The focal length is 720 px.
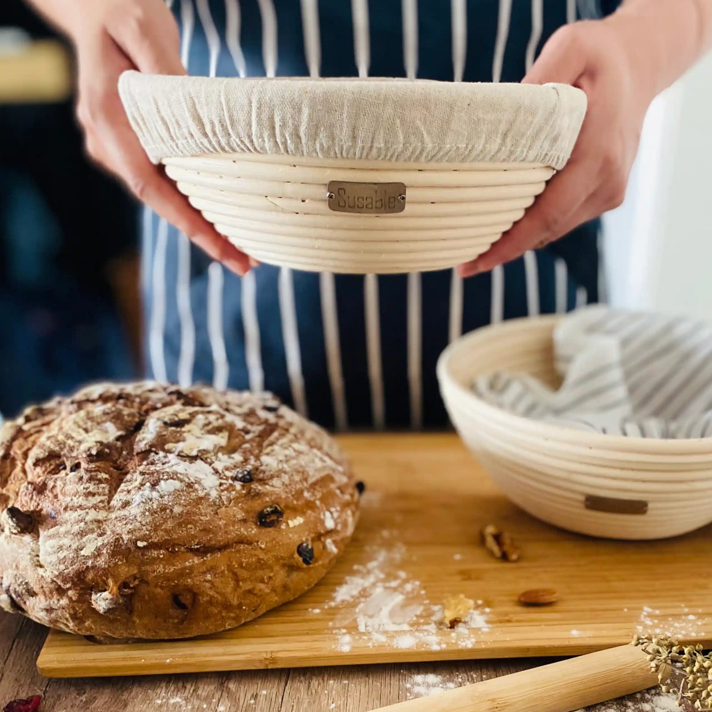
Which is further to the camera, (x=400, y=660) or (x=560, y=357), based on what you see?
(x=560, y=357)

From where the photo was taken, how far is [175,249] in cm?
98

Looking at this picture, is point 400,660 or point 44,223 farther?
point 44,223

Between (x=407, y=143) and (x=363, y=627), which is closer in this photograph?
(x=407, y=143)

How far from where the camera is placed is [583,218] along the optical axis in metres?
0.66

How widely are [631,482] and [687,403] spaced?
0.78 feet

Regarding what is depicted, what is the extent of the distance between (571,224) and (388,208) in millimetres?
210

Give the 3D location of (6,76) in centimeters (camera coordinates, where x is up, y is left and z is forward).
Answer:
(67, 83, 171)

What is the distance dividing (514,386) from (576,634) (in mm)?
314

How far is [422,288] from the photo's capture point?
3.20 feet

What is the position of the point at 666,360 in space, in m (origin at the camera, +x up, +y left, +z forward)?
(0.00, -0.38, 0.87)

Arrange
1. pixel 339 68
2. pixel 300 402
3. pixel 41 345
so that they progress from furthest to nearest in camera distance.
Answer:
pixel 41 345, pixel 300 402, pixel 339 68

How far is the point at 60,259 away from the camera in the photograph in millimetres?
1834

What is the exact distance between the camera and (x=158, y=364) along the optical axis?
1058 mm

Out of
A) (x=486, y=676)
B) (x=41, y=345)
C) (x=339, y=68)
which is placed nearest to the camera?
(x=486, y=676)

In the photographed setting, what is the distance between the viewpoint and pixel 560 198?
592 millimetres

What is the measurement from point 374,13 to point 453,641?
0.66 meters

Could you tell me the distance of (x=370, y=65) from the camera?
0.80m

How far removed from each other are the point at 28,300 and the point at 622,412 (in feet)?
4.98

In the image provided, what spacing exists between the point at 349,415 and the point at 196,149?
1.96ft

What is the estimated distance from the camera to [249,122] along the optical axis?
476 millimetres

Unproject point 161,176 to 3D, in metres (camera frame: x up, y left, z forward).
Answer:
(0.15, 0.16, 0.61)

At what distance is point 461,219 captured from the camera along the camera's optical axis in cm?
54
